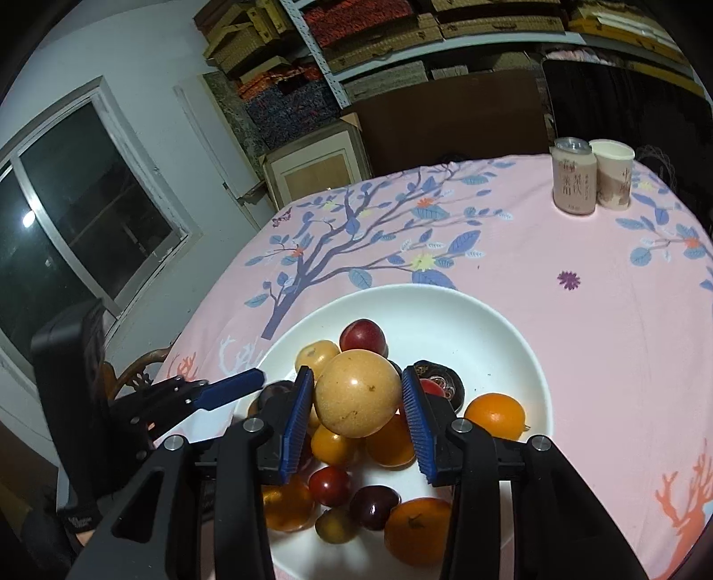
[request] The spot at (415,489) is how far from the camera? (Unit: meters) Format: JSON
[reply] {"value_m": 0.154}
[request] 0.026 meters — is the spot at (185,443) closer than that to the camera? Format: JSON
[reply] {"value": false}
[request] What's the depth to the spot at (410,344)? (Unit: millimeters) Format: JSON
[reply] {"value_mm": 236}
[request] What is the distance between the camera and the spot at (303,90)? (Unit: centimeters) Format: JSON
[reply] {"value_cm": 109.7}
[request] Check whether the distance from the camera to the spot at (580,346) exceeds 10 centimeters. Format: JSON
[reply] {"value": true}
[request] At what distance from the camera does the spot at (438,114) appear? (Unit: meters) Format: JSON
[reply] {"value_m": 0.923}
